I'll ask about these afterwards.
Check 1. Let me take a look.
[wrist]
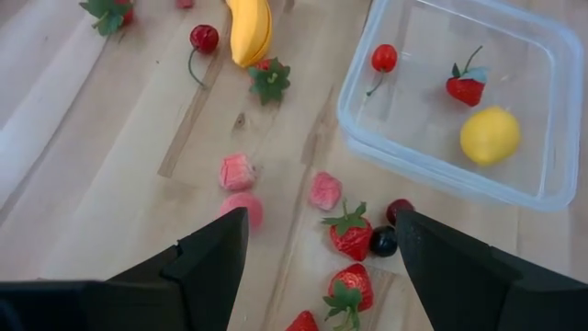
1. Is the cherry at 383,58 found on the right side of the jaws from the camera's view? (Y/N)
Y
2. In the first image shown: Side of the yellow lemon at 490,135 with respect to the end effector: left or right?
I'm going with right.
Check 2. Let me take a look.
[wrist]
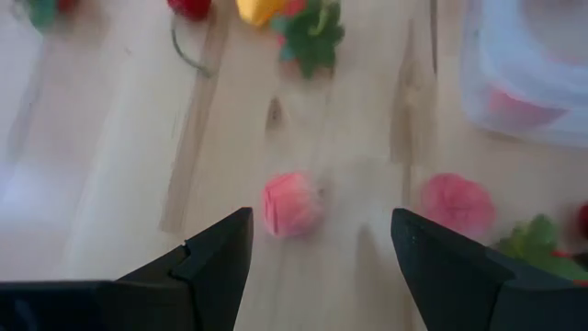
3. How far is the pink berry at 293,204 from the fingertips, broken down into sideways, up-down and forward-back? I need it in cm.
The fingertips need to go 1.1cm to the left, 0.1cm up and 1.2cm forward.
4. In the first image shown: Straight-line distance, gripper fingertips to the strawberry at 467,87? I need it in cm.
It's 24.0cm.
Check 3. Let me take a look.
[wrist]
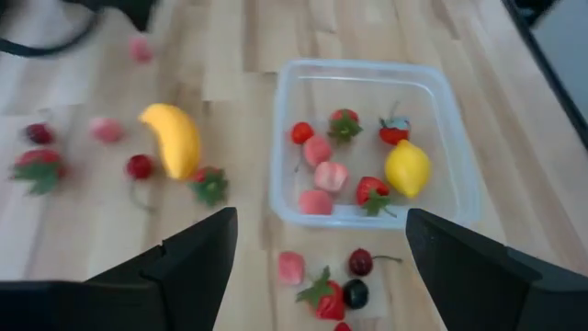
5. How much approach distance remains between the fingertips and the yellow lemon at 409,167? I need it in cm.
Approx. 16.7cm.
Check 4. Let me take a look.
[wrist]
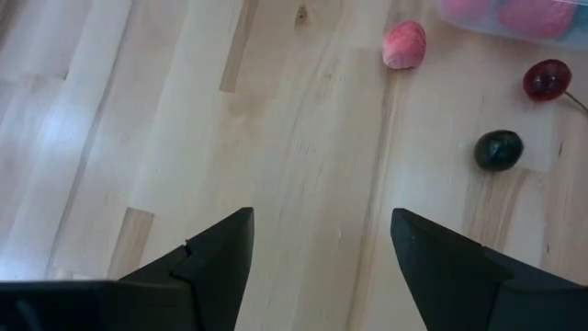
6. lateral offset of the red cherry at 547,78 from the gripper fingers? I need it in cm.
13.3cm to the right to line up with the red cherry at 547,78.
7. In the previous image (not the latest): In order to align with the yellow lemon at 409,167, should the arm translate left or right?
Right, judging by the image.
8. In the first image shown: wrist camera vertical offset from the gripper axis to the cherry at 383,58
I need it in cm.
Should be 5.8cm up.
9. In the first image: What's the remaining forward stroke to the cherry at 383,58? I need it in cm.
Around 19.6cm forward.
